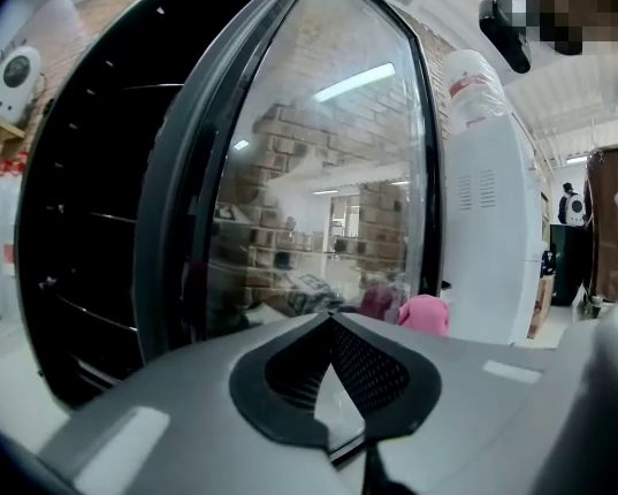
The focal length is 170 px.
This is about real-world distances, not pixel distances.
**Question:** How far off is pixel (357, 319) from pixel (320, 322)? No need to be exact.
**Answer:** Approximately 2 centimeters.

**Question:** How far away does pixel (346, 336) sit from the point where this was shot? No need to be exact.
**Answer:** Depth: 9 centimeters.

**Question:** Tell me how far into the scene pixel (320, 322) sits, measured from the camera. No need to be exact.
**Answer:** Somewhere near 10 centimeters.

